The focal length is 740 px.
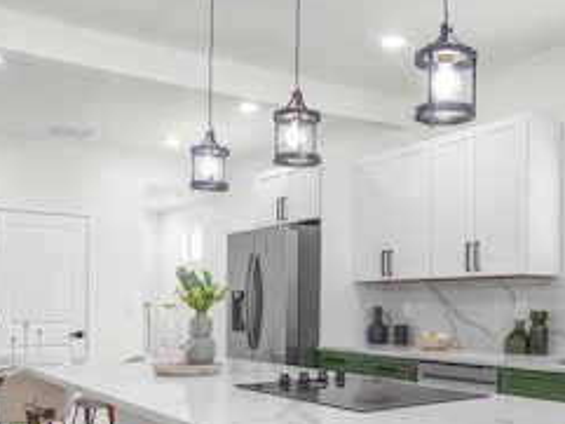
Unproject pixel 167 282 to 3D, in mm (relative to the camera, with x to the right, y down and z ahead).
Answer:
(-1589, 1033, 10687)

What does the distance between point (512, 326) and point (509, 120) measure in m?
1.27

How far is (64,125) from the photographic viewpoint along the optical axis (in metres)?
6.48

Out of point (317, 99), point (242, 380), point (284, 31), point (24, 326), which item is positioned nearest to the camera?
point (242, 380)

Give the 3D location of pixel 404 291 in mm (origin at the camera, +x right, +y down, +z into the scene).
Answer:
(907, 594, 5337)

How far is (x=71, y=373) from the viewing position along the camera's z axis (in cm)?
331

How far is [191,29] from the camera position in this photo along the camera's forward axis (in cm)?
423

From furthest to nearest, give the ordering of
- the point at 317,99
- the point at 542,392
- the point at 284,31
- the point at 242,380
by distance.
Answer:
the point at 317,99 > the point at 284,31 > the point at 542,392 > the point at 242,380

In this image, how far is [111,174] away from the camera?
24.2 feet

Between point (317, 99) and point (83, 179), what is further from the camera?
point (83, 179)

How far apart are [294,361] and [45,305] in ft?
9.04

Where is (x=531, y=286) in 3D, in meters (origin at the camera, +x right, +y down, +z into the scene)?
(1.52, 0.46, 4.34)

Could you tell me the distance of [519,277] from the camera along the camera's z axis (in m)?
4.22

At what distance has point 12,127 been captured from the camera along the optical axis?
6608 mm

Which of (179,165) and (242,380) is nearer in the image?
(242,380)

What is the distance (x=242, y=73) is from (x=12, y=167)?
3036 mm

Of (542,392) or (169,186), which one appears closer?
(542,392)

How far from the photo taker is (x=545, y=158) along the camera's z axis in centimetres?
413

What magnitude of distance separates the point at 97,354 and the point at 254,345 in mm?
2172

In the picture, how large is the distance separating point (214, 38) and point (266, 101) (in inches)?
26.8

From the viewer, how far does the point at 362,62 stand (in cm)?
466

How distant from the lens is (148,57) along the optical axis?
4444 millimetres

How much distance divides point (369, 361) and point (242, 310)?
1.47m
